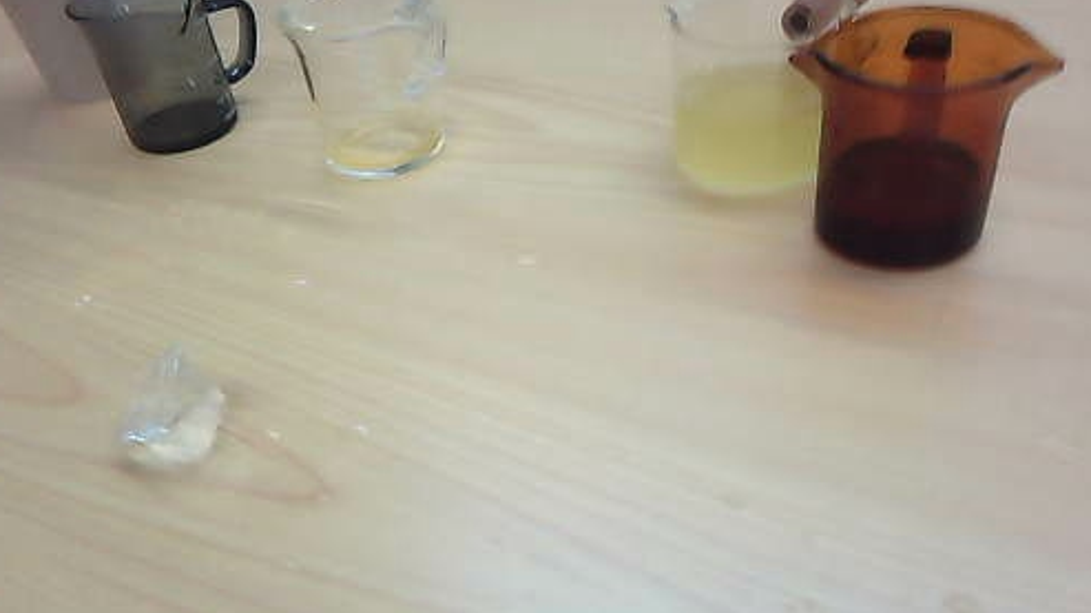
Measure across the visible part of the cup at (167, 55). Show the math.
Physical size ≈ 7.7 cm
Endpoints: (106, 87), (254, 11)
Apparent size = √((254 − 106)² + (87 − 11)²) = 166 px
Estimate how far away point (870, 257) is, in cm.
31.2
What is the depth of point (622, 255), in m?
0.34
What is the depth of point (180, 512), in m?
0.28
